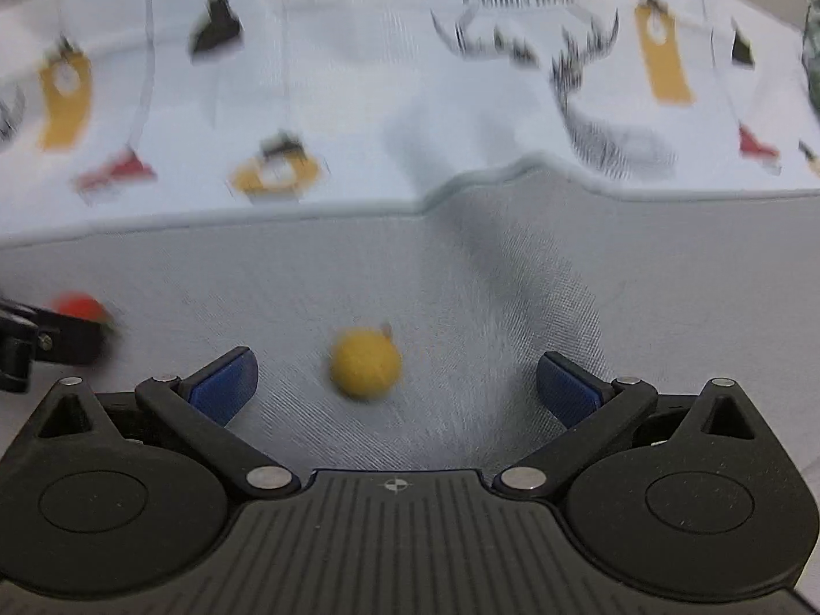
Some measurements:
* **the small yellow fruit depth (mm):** 151
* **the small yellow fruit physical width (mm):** 26
